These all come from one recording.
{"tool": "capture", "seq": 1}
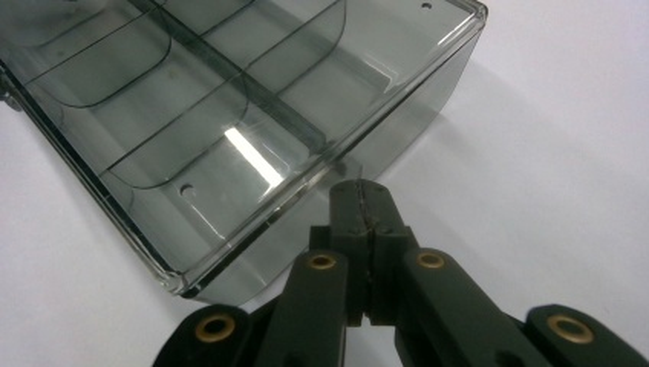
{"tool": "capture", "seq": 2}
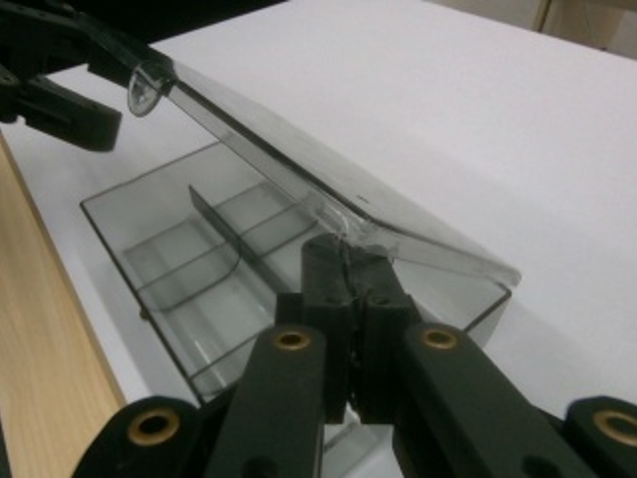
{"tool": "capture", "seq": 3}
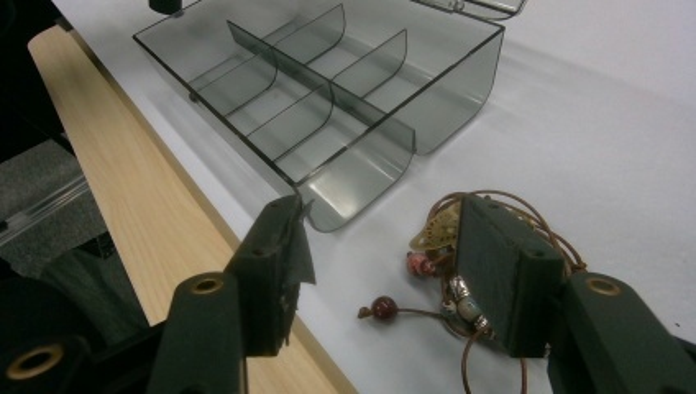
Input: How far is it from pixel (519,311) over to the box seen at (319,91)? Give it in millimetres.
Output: The Euclidean distance from pixel (519,311) to the box seen at (319,91) measures 166 millimetres.
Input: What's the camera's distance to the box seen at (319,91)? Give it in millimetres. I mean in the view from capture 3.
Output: The z-distance from the camera to the box seen at (319,91) is 204 millimetres.
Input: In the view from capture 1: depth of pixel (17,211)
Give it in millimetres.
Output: Looking through the camera, pixel (17,211) is about 207 millimetres away.
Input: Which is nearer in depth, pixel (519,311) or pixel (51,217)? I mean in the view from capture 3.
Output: Pixel (519,311) and pixel (51,217) differ in depth, and the closer of them is pixel (519,311).
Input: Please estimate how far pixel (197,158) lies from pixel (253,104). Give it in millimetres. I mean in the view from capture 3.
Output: Going straight from pixel (197,158) to pixel (253,104) covers 51 millimetres.
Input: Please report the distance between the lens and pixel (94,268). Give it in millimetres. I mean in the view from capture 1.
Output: Pixel (94,268) appears at a camera distance of 192 millimetres.
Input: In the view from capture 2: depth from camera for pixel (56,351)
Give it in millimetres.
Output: The distance between the lens and pixel (56,351) is 237 millimetres.
